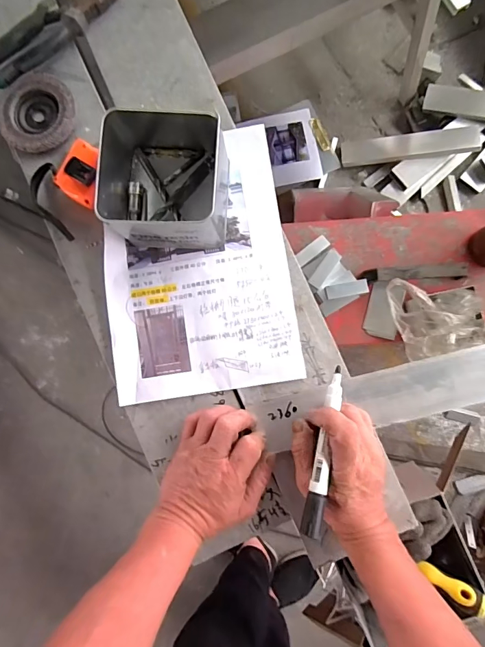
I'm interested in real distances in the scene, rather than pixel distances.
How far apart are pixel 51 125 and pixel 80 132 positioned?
0.112 ft

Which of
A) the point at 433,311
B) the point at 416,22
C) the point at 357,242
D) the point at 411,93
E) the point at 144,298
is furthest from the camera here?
the point at 411,93

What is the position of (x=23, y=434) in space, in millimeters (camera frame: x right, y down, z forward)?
(-625, 317, 1122)

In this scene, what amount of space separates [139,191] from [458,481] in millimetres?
1081

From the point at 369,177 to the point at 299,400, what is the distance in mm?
901

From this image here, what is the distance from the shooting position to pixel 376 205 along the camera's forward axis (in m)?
0.94

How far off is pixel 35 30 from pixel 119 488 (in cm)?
103.3

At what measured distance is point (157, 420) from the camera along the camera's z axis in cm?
44.5

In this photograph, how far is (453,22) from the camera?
1.11 metres

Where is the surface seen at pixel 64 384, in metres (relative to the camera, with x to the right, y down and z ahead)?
(-0.510, 0.175, 1.121)

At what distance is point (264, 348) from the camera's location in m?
0.44

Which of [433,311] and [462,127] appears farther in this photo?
[462,127]

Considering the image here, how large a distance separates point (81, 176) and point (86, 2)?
227mm

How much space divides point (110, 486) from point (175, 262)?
87.7 centimetres

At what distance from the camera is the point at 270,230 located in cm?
44.2

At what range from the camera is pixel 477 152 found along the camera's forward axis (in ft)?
3.52

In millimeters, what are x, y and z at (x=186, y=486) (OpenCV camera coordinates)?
(-56, 163, 398)

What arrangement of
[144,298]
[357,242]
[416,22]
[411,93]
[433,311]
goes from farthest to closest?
[411,93], [416,22], [357,242], [433,311], [144,298]

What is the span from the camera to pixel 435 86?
1.08 meters

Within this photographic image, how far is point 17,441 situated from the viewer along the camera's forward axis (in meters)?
1.12

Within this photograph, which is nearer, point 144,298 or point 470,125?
point 144,298

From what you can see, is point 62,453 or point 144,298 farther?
point 62,453

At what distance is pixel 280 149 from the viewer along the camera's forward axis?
1.11 m
